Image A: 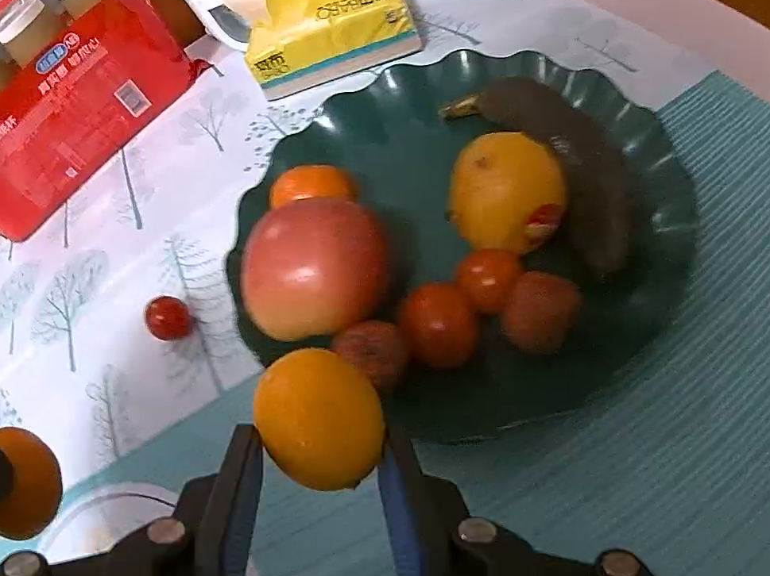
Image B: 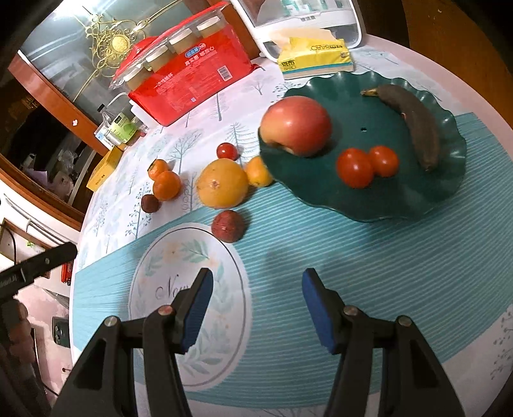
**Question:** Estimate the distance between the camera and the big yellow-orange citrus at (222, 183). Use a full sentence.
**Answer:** As far as I can tell, the big yellow-orange citrus at (222, 183) is 18.0cm from the camera.

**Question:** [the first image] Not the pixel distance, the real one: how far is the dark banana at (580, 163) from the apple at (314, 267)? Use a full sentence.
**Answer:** The straight-line distance between the dark banana at (580, 163) and the apple at (314, 267) is 12.9cm.

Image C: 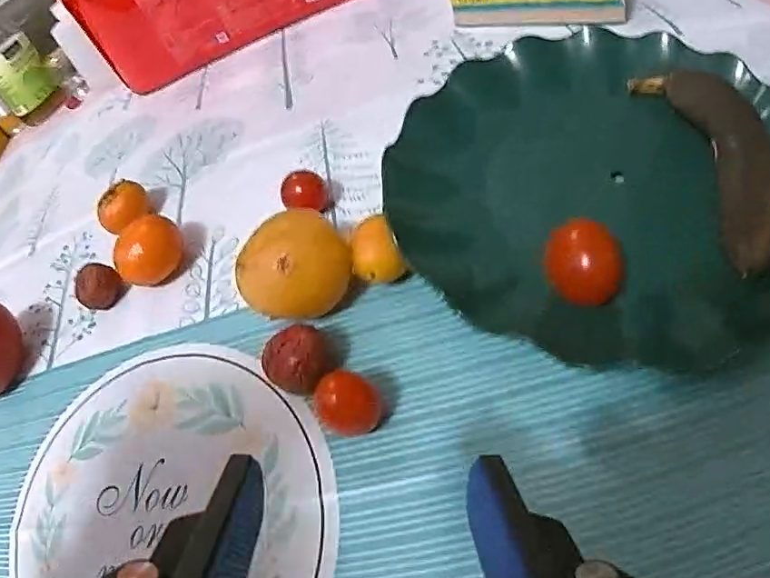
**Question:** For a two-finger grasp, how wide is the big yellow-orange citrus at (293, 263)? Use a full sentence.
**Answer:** From the image, the width of the big yellow-orange citrus at (293, 263) is estimated at 5.4cm.

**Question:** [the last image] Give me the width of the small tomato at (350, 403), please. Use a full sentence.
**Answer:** The real width of the small tomato at (350, 403) is roughly 2.9cm.

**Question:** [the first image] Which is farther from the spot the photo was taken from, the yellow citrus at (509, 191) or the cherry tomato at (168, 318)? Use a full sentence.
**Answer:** Checking the yellow citrus at (509, 191) against the cherry tomato at (168, 318), the farther from the camera turns out to be the cherry tomato.

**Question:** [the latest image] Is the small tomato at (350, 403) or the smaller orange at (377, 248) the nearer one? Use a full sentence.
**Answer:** Comparing the small tomato at (350, 403) and the smaller orange at (377, 248), the smaller distance from the camera belongs to the small tomato.

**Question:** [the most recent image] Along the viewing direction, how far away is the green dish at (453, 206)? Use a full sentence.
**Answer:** Relative to the camera, the green dish at (453, 206) sits at a depth of 27.2cm.

